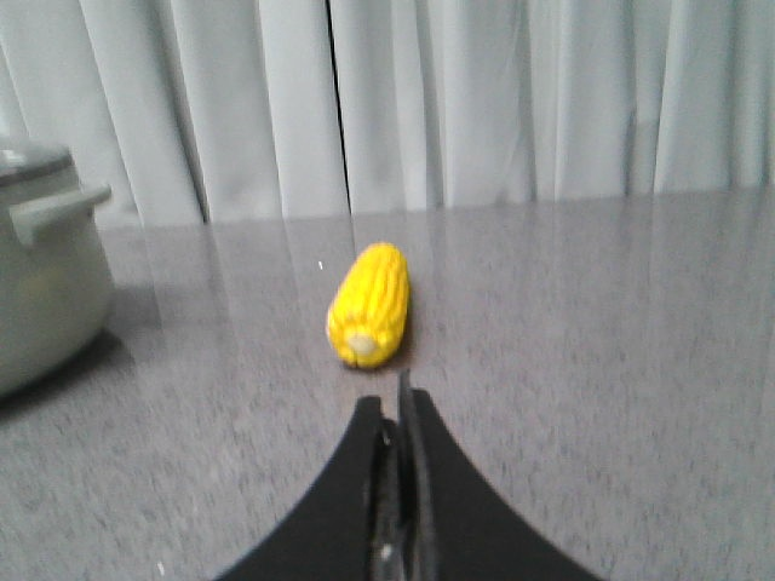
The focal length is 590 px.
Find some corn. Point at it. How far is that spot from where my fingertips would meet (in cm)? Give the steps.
Where the fingertips would meet: pixel (398, 440), depth ≈ 11.7 cm
Corn: pixel (367, 311), depth ≈ 38.3 cm
Forward = object depth - fingertip depth = 38.3 - 11.7 = 26.6 cm
Right of the fingertips ≈ -1.3 cm
Down from the fingertips ≈ -0.9 cm
Straight-line distance = √(forward² + right² + down²) = √(26.6² + (-1.3)² + (-0.9)²) = 26.6 cm
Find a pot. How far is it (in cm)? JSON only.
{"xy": [55, 272], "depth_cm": 39.3}
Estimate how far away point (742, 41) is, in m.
0.693
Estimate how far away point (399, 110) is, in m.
0.745
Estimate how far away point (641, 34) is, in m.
0.696
